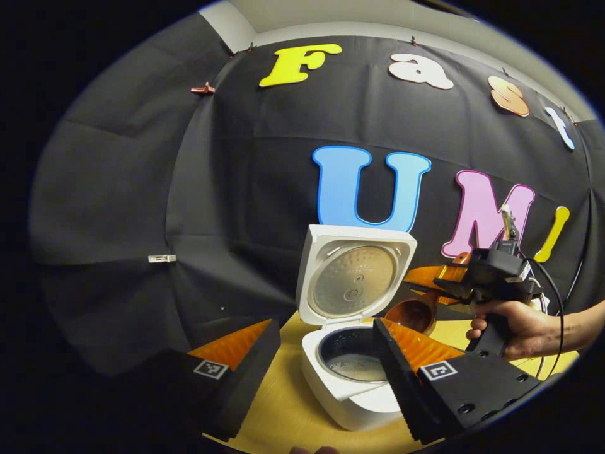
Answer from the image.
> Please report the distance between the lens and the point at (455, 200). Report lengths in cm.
Approximately 47.1cm.
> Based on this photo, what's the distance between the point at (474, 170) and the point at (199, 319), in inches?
I get 44.3in.
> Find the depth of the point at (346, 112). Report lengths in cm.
Maybe 51.1cm.
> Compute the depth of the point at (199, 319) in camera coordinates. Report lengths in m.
I'd say 0.635m.
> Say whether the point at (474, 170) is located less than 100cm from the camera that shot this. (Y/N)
Y
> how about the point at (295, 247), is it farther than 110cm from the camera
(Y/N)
N
